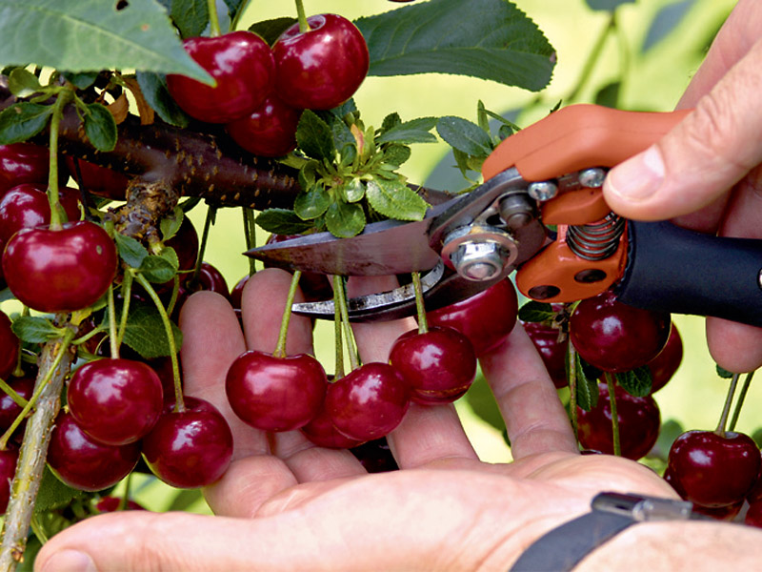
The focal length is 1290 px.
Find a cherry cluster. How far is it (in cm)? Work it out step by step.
Location: (273, 79)
Opposite edges: (180, 106), (367, 52)
Apparent size = sqrt((367 - 180)^2 + (106 - 52)^2) = 195 px
Actual size ≈ 4.6 cm
Depth = focal length * actual size / apparent size = 1290 * 4.6 / 195 = 30.4 cm
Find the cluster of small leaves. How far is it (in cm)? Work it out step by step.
Location: (350, 173)
Opposite edges: (264, 228), (435, 119)
Apparent size = sqrt((435 - 264)^2 + (228 - 119)^2) = 203 px
Actual size ≈ 4.9 cm
Depth = focal length * actual size / apparent size = 1290 * 4.9 / 203 = 31.1 cm
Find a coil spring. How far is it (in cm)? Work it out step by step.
Location: (596, 237)
Opposite edges: (569, 248), (624, 226)
Apparent size = sqrt((624 - 569)^2 + (248 - 226)^2) = 59 px
Actual size ≈ 1.4 cm
Depth = focal length * actual size / apparent size = 1290 * 1.4 / 59 = 30.6 cm
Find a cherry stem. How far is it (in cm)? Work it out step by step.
Location: (169, 341)
Opposite edges: (142, 275), (184, 410)
Apparent size = sqrt((184 - 142)^2 + (410 - 275)^2) = 141 px
Actual size ≈ 3.4 cm
Depth = focal length * actual size / apparent size = 1290 * 3.4 / 141 = 31.1 cm
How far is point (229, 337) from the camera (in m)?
0.35
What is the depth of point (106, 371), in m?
0.29
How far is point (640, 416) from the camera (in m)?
0.39
